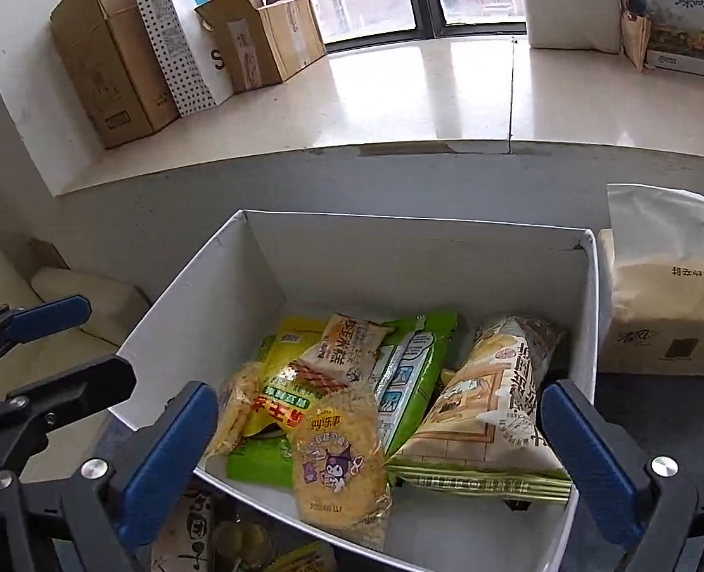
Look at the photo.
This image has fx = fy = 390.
- nearer item, the point at column 210, row 17 vs the point at column 668, row 301: The point at column 668, row 301
- estimated depth of the point at column 424, row 193: 36.4 centimeters
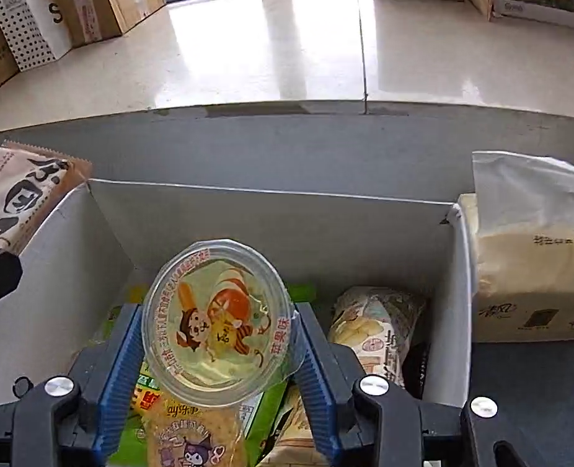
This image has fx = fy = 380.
- nearer item, the point at column 39, row 312 vs the point at column 400, row 413: The point at column 400, row 413
- estimated depth of the point at column 332, row 154: 33.4 centimeters
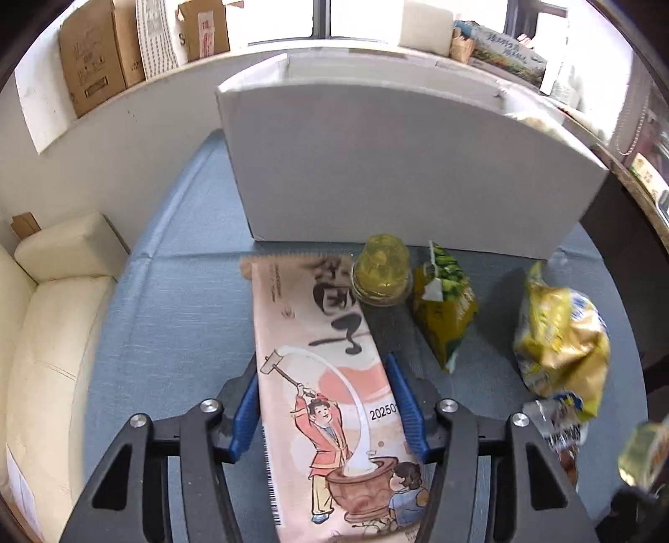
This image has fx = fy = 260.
- estimated depth of the point at column 202, row 222: 20.8 centimeters
